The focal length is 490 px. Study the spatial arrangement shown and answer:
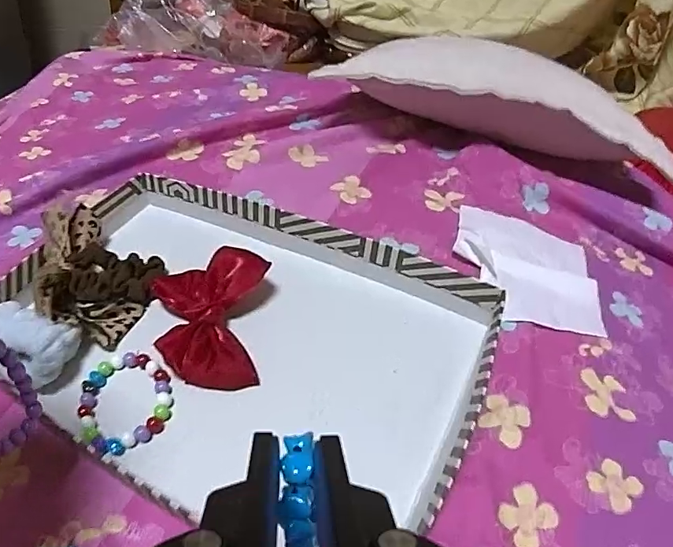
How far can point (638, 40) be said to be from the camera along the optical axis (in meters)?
0.696

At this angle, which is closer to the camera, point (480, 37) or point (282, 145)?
point (282, 145)

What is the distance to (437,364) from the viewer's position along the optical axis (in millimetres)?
314

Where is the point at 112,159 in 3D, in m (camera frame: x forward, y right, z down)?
(0.467, -0.236, -0.128)

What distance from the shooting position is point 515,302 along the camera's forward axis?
0.360 m

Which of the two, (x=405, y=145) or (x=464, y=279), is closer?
(x=464, y=279)

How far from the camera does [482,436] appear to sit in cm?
27.1

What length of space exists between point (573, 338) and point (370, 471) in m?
0.201

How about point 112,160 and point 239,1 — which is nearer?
point 112,160

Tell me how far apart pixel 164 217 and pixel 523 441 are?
1.141 feet

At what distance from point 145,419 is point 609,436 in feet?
1.007

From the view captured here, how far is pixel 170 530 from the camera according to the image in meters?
0.217

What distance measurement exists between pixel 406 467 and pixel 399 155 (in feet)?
1.222

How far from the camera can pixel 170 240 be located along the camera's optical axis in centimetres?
39.5

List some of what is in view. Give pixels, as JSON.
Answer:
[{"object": "multicolour bead bracelet", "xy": [125, 400]}]

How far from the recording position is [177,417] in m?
0.268

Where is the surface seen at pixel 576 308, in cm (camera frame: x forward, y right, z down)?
(36.5, 20.1, 2.4)

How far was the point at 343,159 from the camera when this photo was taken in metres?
0.516
